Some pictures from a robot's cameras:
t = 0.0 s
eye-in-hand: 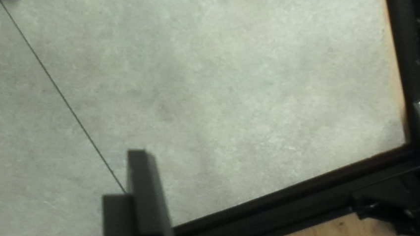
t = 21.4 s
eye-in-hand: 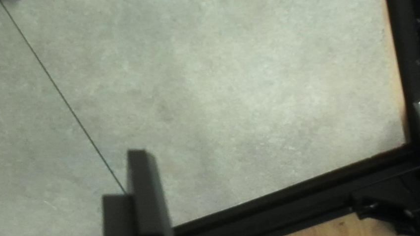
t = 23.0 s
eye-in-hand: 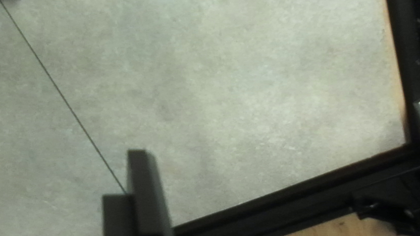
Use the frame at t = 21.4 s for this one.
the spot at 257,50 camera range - 274 millimeters.
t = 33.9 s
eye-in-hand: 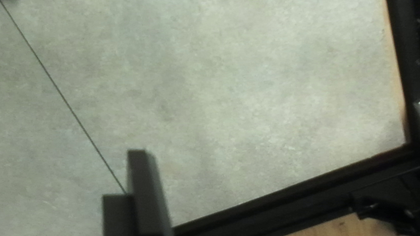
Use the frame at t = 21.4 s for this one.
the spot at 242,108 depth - 291 millimeters.
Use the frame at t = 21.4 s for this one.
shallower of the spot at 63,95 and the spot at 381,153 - The spot at 63,95.
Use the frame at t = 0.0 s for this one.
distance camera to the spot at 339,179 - 318 millimeters.
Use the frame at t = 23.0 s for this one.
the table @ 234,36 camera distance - 268 millimeters.
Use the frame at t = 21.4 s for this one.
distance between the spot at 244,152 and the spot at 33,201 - 124 millimeters.
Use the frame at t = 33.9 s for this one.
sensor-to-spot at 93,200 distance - 303 millimeters.
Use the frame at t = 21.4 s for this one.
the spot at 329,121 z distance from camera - 306 millimeters.
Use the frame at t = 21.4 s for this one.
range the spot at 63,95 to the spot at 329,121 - 143 millimeters.
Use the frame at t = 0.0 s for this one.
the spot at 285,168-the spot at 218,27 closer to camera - The spot at 218,27.
